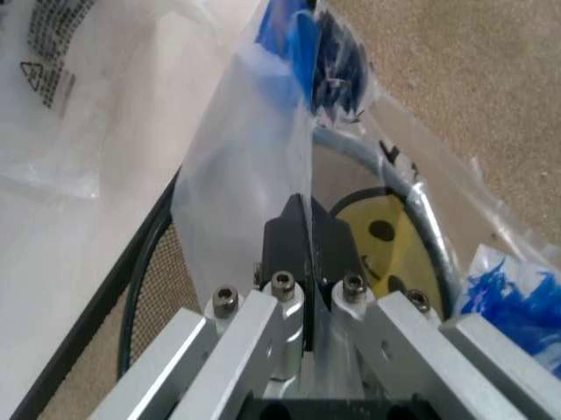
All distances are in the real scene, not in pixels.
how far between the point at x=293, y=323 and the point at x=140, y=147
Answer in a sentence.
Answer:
The point at x=293, y=323 and the point at x=140, y=147 are 15.6 inches apart.
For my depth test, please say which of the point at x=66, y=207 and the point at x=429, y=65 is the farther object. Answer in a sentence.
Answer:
Of the two, the point at x=66, y=207 and the point at x=429, y=65, the farther is the point at x=429, y=65.
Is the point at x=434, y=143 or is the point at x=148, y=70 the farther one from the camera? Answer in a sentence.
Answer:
Comparing the point at x=148, y=70 and the point at x=434, y=143, the more distant object is the point at x=434, y=143.
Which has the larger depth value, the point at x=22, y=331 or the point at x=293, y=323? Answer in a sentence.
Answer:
Comparing how far the point at x=22, y=331 and the point at x=293, y=323 are from the camera, the farther is the point at x=22, y=331.
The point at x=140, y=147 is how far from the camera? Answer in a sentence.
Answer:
The point at x=140, y=147 has a depth from the camera of 16.3 inches.
